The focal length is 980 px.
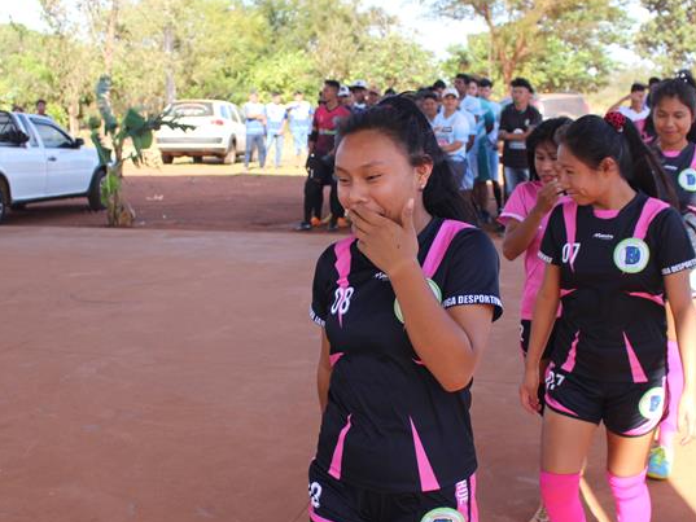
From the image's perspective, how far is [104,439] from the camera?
16.9 ft

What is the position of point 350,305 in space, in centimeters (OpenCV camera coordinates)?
(1, 10, 222)

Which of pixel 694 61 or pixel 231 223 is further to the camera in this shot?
pixel 694 61

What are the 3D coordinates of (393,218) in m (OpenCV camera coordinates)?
(0.10, -0.09, 2.12)

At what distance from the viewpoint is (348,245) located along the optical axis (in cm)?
235

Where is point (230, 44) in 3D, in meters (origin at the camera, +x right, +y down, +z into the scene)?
(-5.88, -10.82, 49.91)

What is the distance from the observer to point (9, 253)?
11.7 meters

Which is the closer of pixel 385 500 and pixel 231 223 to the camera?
pixel 385 500

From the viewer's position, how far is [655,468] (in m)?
4.51

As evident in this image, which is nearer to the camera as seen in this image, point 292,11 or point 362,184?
point 362,184

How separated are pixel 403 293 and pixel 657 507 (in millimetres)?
2768

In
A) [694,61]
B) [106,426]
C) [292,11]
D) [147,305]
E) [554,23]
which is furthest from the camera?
[292,11]

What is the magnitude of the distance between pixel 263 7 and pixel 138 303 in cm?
5475

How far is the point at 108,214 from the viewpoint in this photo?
15.0 metres

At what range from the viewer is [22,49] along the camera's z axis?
4902cm

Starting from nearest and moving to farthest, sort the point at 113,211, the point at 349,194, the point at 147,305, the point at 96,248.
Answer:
the point at 349,194, the point at 147,305, the point at 96,248, the point at 113,211

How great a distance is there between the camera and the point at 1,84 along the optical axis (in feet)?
128

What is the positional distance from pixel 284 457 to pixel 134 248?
297 inches

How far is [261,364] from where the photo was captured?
656 centimetres

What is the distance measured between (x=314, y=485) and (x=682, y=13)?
5120 centimetres

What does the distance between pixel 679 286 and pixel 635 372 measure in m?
0.32

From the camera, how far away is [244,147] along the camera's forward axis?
1082 inches

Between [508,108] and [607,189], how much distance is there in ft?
32.9
